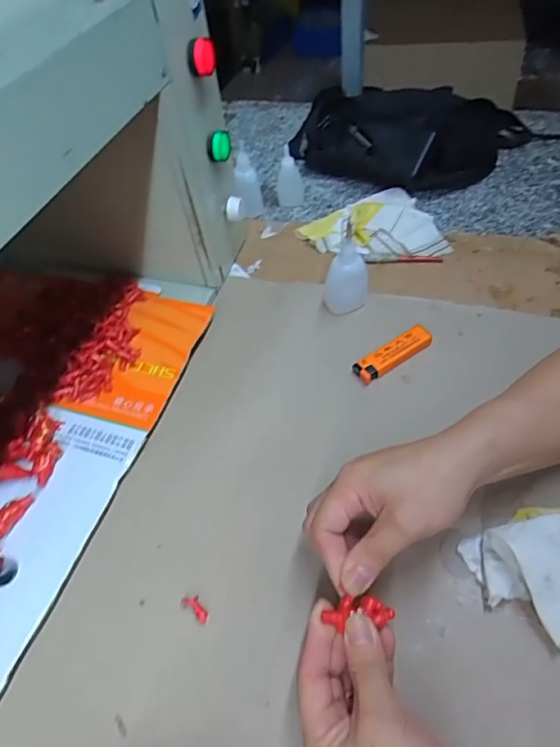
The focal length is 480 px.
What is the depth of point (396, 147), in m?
0.65
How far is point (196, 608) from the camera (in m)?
0.34
